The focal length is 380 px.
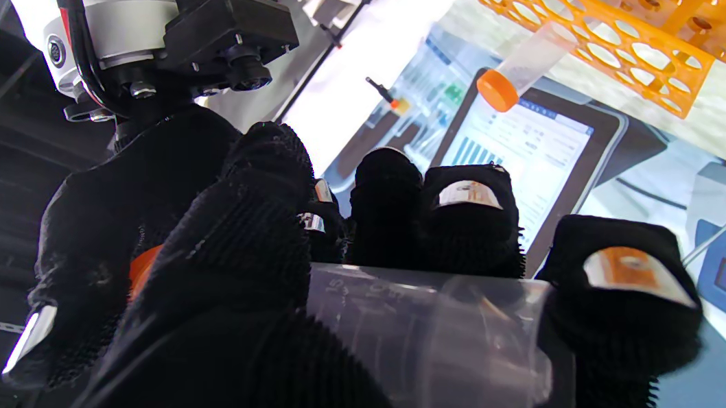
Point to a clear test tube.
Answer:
[426,345]

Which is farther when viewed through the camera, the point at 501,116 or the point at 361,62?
the point at 361,62

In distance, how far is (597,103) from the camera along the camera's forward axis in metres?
0.680

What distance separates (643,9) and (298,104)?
1289 mm

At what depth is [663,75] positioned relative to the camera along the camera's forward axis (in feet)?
0.751

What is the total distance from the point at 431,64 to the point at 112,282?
981 millimetres

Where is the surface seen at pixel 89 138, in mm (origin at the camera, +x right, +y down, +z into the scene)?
(-2414, -574, 3424)

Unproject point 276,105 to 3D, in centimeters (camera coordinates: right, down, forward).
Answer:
(-35.1, -40.3, 155.3)

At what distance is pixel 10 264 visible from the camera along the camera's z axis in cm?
314.9

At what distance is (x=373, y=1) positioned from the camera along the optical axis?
4.335 feet

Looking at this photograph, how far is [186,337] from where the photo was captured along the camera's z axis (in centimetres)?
5.6

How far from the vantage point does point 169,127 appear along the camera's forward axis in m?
0.180

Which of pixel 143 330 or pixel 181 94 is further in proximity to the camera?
pixel 181 94

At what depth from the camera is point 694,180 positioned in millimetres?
531

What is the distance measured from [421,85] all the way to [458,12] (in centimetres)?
31.8

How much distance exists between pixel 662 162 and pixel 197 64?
68.3 cm

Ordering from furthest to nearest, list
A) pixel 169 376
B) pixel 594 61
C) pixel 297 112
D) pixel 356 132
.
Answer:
pixel 297 112 → pixel 356 132 → pixel 594 61 → pixel 169 376

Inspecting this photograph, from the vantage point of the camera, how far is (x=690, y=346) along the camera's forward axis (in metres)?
0.060
